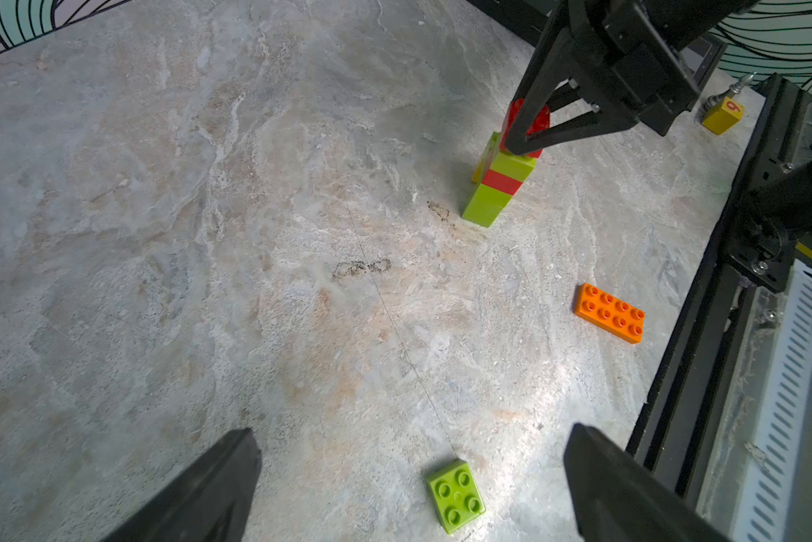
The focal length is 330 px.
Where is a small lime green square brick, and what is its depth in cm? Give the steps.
Location: (459, 506)
Opposite edges: (435, 504), (477, 488)
Apparent size = sqrt((477 - 435)**2 + (504 - 488)**2) = 45 px
Real size ~ 3.3 cm
Distance = focal length * real size / apparent size = 330 * 3.3 / 45 = 24.2 cm
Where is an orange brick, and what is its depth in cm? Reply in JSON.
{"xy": [614, 315], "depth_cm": 31.9}
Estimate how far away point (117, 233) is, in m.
0.291
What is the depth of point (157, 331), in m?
0.266
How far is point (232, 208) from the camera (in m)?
0.315
